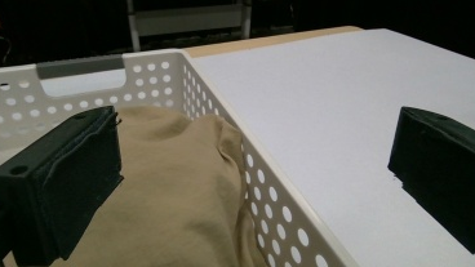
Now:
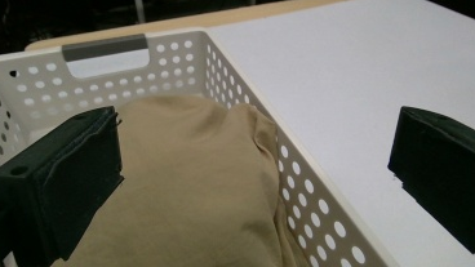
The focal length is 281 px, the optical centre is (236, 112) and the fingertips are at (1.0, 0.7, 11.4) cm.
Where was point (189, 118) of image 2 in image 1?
[152, 125]
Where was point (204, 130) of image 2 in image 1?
[164, 136]
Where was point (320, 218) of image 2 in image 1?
[285, 229]
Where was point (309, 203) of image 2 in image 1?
[274, 213]
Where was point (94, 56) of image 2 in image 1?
[70, 74]
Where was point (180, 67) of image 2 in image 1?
[157, 88]
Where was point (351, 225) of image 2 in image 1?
[313, 230]
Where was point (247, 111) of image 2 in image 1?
[213, 121]
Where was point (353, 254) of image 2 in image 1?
[316, 264]
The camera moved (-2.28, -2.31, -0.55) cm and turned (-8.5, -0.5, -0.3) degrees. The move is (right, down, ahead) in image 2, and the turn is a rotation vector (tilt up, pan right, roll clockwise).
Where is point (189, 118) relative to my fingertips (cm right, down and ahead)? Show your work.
In image 1: (152, 125)
Lens distortion: small
Corrected for the turn = (152, 125) rotated by (8.5, 0.5, 0.3) degrees = (154, 83)
Parallax in x = 154 − 189 = -35 px
Pixels from centre = 154 − 236 = -82 px
Depth = (focal length × move right − pixels from centre × move ahead) / parallax = (281 × (-2.28) − (-82) × (-0.55)) / (-35) = (-640.68 − 45.1) / (-35) = -685.78 / (-35) = 19.6 cm
Right of the camera = (x − centre x) × depth / focal length = (189 − 236) × 19.6 / 281 = -3.3 cm
Down from the camera = (y − centre y) × depth / focal length = (118 − 112) × 19.6 / 281 = 0.4 cm
From the fingertips = (right, down, depth) − fingertips = (-3.3, 0.4, 19.6) − (1.0, 0.7, 11.4) = (-4.3, -0.3, 8.2) cm
If I closed now, would that point be between the fingertips? no
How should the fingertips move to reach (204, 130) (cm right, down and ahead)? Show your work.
In image 1: (164, 136)
Lens distortion: small
Corrected for the turn = (164, 136) rotated by (8.5, 0.5, 0.3) degrees = (167, 94)
Parallax in x = 167 − 204 = -37 px
Pixels from centre = 167 − 236 = -69 px
Depth = (focal length × move right − pixels from centre × move ahead) / parallax = (281 × (-2.28) − (-69) × (-0.55)) / (-37) = (-640.68 − 37.95) / (-37) = -678.63 / (-37) = 18.3 cm
Right of the camera = (x − centre x) × depth / focal length = (204 − 236) × 18.3 / 281 = -2.1 cm
Down from the camera = (y − centre y) × depth / focal length = (130 − 112) × 18.3 / 281 = 1.2 cm
From the fingertips = (right, down, depth) − fingertips = (-2.1, 1.2, 18.3) − (1.0, 0.7, 11.4) = (-3.1, 0.5, 6.9) cm
If I closed now, would that point be between the fingertips? no
